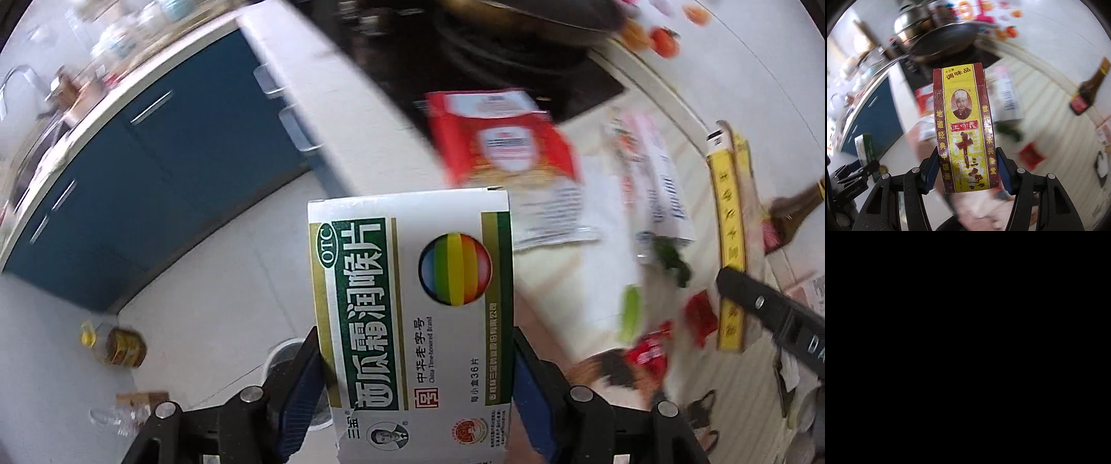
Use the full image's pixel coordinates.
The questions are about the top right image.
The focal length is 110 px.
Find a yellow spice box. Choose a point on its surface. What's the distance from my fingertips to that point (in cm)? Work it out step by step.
Where the fingertips would meet: at (969, 150), depth ≈ 12.9 cm
Yellow spice box: at (965, 128), depth ≈ 9.9 cm
Ahead = object depth − fingertip depth = 9.9 − 12.9 = -3.0 cm
Right of the fingertips ≈ -0.3 cm
Down from the fingertips ≈ -3.0 cm
Straight-line distance = √(ahead² + right² + down²) = √((-3.0)² + (-0.3)² + (-3.0)²) = 4.3 cm
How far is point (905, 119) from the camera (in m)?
0.362
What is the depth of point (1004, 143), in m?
0.260
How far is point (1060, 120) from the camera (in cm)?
24.8
